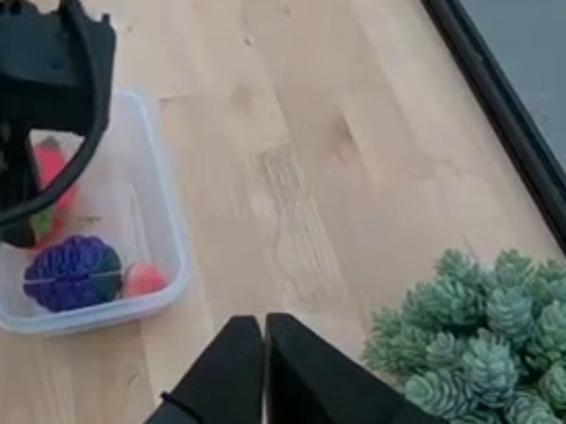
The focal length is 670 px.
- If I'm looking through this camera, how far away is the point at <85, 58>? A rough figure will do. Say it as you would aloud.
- twenty-nine centimetres
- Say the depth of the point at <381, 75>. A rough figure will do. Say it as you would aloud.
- fifty-seven centimetres
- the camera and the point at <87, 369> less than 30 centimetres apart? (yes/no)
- no
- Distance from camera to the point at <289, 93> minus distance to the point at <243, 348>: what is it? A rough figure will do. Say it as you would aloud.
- forty-five centimetres
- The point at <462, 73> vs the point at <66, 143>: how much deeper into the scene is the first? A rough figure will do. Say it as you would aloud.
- ten centimetres
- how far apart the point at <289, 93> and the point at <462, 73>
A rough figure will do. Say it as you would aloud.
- fifteen centimetres
